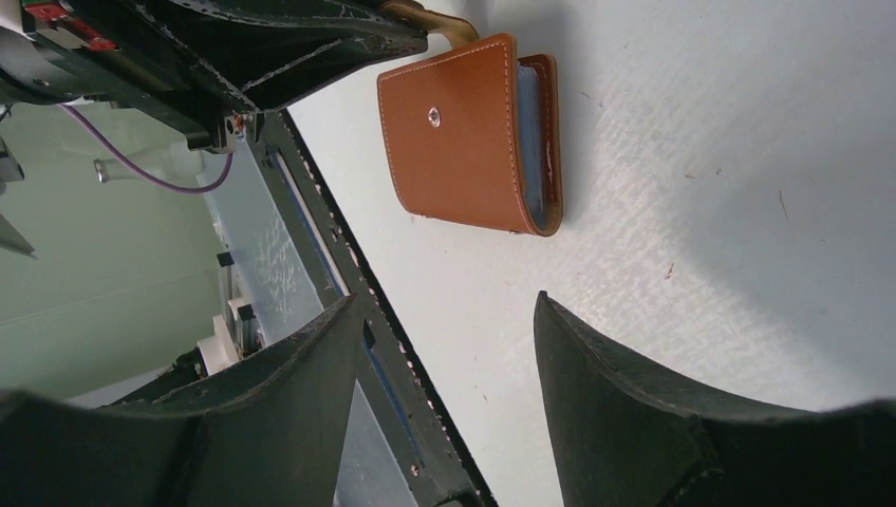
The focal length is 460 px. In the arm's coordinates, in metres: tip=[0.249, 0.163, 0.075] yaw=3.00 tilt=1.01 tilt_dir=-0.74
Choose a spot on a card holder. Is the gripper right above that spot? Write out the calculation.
Card holder: at (471, 143)
Spot straight below the gripper: (580, 256)
Gap right in the picture ≈ -0.045 m
Gap up in the picture ≈ 0.042 m
Picture right, in the arm's axes = (cos(yaw), sin(yaw)) = (cos(3.00), sin(3.00)) = (-0.990, 0.141)
Picture up, in the arm's axes = (-sin(yaw), cos(yaw)) = (-0.141, -0.990)
Move = gap right × picture right + gap up × picture up = -0.045 × (-0.990, 0.141) + 0.042 × (-0.141, -0.990) = (0.039, -0.048) m
Goal = tip + move = (0.249, 0.163) + (0.039, -0.048) = (0.288, 0.115) m
Distance to move = √(0.039² + (-0.048)²) = 0.062 m
Lined up (within 0.02 m)? 0.062 ≥ 0.02, so no
